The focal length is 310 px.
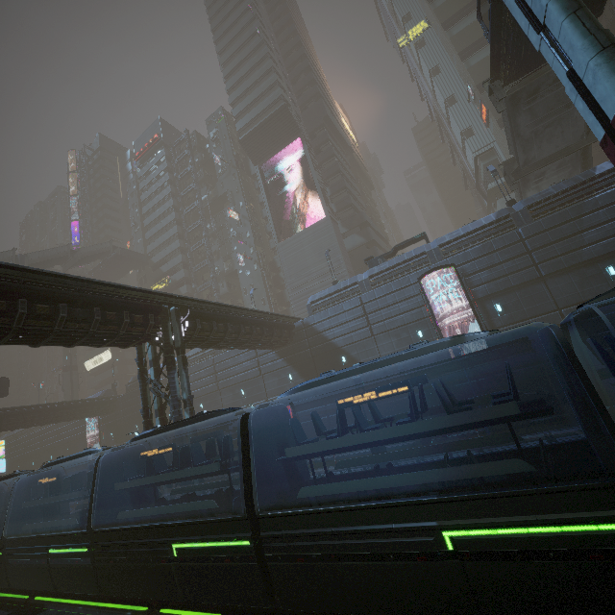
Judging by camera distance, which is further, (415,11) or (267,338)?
(415,11)

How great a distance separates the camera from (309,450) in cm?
795

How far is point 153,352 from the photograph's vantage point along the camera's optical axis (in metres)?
19.3

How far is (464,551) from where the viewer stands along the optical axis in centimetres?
584

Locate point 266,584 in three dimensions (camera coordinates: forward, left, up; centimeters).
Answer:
(807, 107, -728)

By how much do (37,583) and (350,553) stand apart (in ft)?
52.8

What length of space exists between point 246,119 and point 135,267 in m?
35.2

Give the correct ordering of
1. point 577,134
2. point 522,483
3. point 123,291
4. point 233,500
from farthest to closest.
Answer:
point 577,134 → point 123,291 → point 233,500 → point 522,483

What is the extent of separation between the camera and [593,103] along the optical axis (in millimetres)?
9820

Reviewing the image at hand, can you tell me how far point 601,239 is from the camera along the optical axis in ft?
61.7

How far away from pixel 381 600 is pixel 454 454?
12215mm

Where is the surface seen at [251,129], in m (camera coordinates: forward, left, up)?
(47.19, 8.63, 27.35)

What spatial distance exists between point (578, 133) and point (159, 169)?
211ft

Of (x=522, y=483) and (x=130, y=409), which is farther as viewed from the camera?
(x=130, y=409)

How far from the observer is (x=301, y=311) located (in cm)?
4203

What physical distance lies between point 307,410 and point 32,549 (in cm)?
1836

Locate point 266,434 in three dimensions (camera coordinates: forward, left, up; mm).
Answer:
(9469, 1258, -3921)

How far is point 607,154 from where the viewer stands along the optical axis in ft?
33.6

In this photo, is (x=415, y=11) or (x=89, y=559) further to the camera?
(x=415, y=11)

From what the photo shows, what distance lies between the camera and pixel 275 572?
7.80 meters

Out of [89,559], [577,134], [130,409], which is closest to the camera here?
[89,559]

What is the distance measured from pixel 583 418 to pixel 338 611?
6956 millimetres

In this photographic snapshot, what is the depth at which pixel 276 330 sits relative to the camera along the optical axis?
87.1 feet
